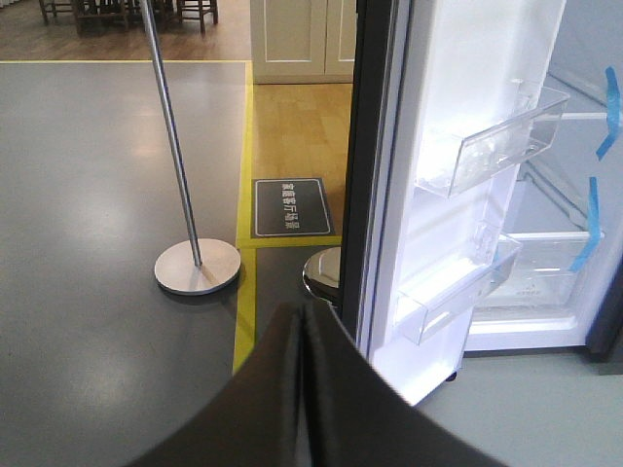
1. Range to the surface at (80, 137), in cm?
249.8
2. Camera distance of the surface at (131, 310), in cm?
141.3
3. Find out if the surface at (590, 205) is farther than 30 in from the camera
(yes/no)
yes
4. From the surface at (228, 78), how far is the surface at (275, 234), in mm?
1969
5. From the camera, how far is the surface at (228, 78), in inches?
132.9
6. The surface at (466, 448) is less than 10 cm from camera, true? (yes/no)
yes
